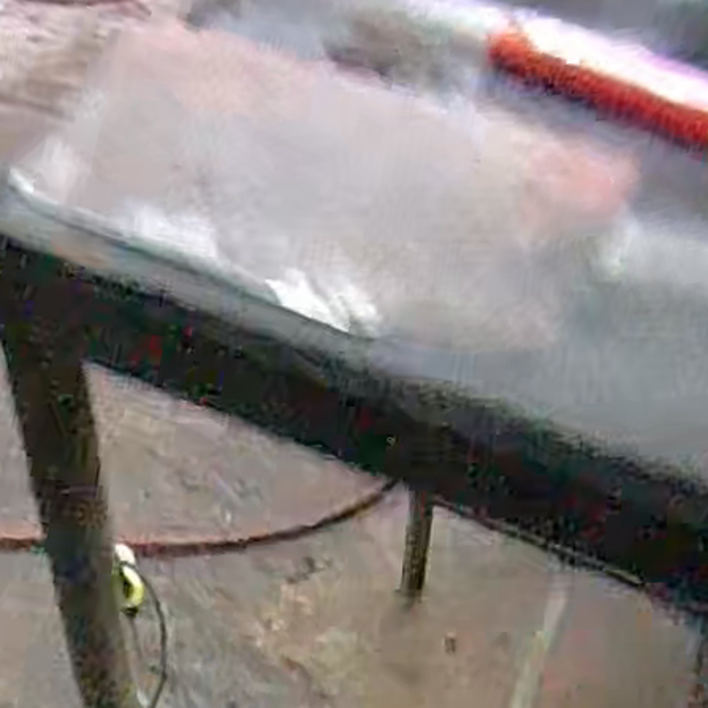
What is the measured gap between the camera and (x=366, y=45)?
1.148ft

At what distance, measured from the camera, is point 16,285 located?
0.285 m

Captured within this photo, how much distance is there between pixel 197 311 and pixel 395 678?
1001 millimetres

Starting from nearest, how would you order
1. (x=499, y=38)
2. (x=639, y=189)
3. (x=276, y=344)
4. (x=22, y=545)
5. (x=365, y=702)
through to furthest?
(x=276, y=344)
(x=639, y=189)
(x=499, y=38)
(x=365, y=702)
(x=22, y=545)

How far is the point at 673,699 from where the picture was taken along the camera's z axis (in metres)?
1.105

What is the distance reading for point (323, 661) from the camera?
47.41 inches

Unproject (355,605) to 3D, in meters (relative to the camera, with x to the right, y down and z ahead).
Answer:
(0.001, 0.296, 1.252)

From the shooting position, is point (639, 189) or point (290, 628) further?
point (290, 628)

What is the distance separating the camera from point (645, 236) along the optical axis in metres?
0.289

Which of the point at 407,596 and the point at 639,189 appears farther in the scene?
the point at 407,596

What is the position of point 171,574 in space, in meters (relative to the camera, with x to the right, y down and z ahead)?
(-0.222, 0.268, 1.282)

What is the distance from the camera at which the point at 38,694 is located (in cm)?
115.9

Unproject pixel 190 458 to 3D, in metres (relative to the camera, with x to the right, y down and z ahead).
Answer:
(-0.216, 0.138, 1.393)

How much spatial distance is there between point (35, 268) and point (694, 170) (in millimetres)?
188

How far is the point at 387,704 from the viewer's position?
46.20 inches

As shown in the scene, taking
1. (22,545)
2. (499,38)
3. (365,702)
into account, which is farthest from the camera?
(22,545)

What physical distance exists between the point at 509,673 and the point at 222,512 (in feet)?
1.382

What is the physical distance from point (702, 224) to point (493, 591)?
100.1 centimetres

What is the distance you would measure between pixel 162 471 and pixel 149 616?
226mm

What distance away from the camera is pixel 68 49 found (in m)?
2.218

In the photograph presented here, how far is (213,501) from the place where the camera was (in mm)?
1381

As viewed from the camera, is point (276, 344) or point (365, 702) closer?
point (276, 344)

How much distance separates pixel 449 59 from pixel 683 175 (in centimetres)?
8.4
